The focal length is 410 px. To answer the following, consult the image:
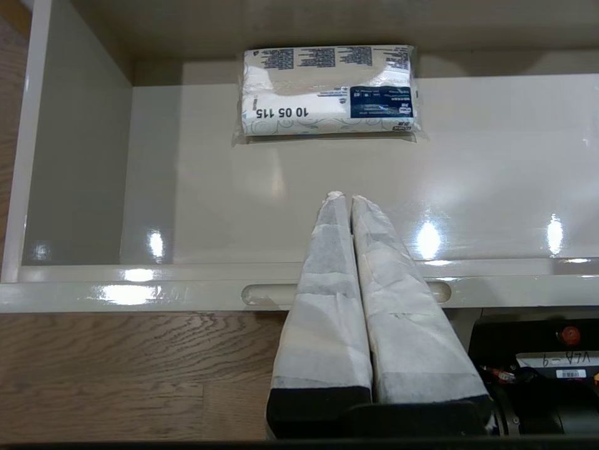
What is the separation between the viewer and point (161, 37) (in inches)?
18.81

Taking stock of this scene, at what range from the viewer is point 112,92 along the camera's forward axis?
46.7 centimetres

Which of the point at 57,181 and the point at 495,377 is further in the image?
the point at 495,377

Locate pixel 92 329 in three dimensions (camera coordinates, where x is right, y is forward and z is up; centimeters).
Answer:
(-43.3, 86.5, -21.9)

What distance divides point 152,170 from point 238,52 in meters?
0.18

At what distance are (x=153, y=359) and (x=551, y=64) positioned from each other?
847 mm

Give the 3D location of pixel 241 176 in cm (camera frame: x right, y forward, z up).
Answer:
(-6.7, 48.7, 5.7)

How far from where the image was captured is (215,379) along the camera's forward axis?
826 millimetres

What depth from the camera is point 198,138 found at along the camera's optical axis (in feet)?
1.64

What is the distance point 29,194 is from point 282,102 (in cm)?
26.1

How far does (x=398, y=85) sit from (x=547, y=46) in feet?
0.66

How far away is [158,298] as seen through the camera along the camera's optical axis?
0.25 meters

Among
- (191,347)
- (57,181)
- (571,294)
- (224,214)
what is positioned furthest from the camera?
(191,347)

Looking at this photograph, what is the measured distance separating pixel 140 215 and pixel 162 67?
0.19 meters

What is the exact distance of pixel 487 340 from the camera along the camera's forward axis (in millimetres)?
572

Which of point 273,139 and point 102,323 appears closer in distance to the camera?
point 273,139

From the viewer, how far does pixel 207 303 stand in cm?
24.7

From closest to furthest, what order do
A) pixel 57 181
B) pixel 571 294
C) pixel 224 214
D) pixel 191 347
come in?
pixel 571 294 < pixel 57 181 < pixel 224 214 < pixel 191 347

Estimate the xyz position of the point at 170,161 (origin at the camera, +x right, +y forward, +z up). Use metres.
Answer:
(-0.153, 0.496, 0.076)

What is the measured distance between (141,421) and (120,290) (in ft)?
2.27

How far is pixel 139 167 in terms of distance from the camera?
49.6 cm

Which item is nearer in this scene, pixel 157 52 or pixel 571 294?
pixel 571 294

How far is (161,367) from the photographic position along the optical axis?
0.84m
